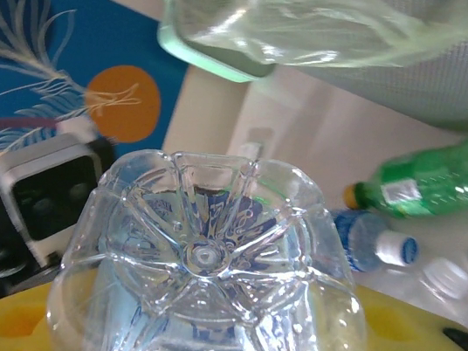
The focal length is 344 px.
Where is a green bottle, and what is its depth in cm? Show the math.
Position in the image: (424, 188)
Endpoints: (406, 155), (424, 216)
Apparent size = √((424 − 406)² + (216 − 155)²) = 64 px
Actual size ≈ 5.6 cm
Distance from the camera = focal length × actual size / apparent size = 344 × 5.6 / 64 = 30.1 cm
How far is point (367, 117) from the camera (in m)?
0.440
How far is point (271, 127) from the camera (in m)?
0.633
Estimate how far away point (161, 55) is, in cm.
73.3
